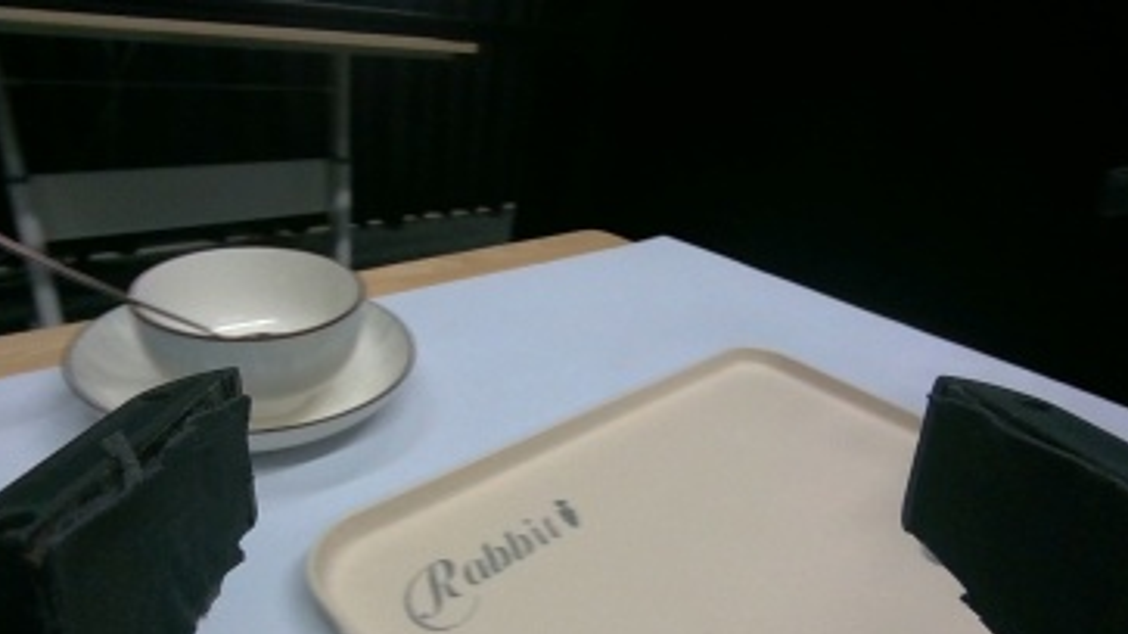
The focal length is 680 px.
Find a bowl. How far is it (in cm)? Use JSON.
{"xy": [275, 296], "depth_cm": 39.0}
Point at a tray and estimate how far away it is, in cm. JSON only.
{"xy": [651, 582], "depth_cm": 29.5}
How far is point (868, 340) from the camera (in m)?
0.576
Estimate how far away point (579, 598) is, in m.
0.281
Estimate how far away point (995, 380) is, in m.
0.531
